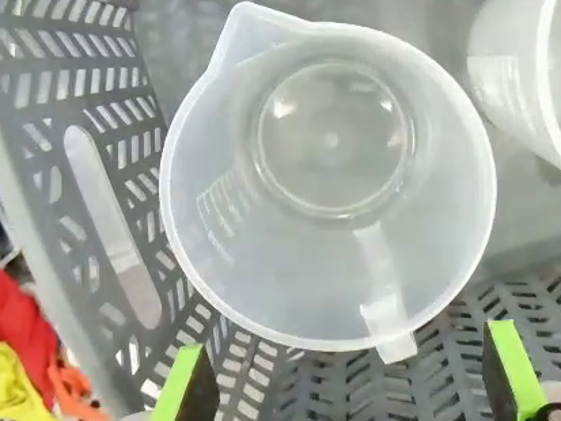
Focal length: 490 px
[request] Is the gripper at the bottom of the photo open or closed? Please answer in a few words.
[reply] It is open.
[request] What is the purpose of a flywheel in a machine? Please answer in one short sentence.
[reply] A flywheel stores rotational energy to keep a machine's speed steady.
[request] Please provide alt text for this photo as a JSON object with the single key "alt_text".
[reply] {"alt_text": "A translucent plastic measuring jug with a spout and handle, seen from above in a grey perforated basket, with green-tipped gripper fingers at the bottom edge."}
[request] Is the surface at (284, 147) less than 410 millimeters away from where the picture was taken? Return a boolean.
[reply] true
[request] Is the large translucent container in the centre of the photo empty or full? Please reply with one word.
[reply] Empty
